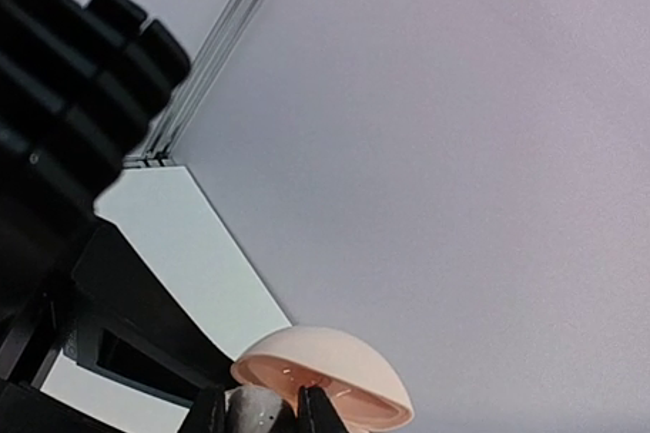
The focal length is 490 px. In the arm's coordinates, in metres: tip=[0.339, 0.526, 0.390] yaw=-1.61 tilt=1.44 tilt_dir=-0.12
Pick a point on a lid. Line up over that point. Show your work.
Lid: at (295, 358)
Spot straight below the gripper: (260, 408)
Error right in the picture ≈ 0.007 m
Error up in the picture ≈ 0.012 m
Picture right, in the arm's axes = (cos(yaw), sin(yaw)) = (cos(-1.61), sin(-1.61)) = (-0.039, -0.999)
Picture up, in the arm's axes = (-sin(yaw), cos(yaw)) = (0.999, -0.039)
Move = error right * picture right + error up * picture up = 0.007 * (-0.039, -0.999) + 0.012 * (0.999, -0.039) = (0.012, -0.007) m
New position = tip + move = (0.339, 0.526) + (0.012, -0.007) = (0.351, 0.519) m
Distance to move = sqrt(0.012^2 + (-0.007)^2) = 0.014 m
Lined up already (within 0.02 m)? 0.014 < 0.02, so yes
